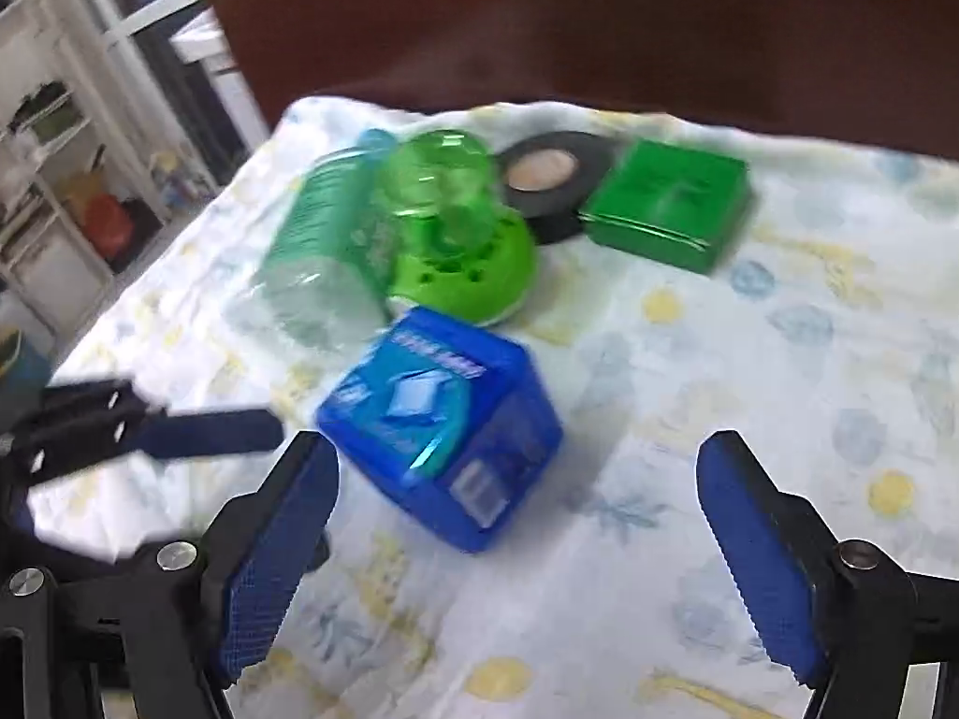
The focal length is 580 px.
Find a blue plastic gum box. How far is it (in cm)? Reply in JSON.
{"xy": [448, 420], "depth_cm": 15.3}
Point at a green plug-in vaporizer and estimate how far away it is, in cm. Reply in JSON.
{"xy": [464, 264], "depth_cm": 22.8}
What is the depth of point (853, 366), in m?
0.184
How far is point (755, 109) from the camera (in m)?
0.252
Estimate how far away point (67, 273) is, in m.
1.703
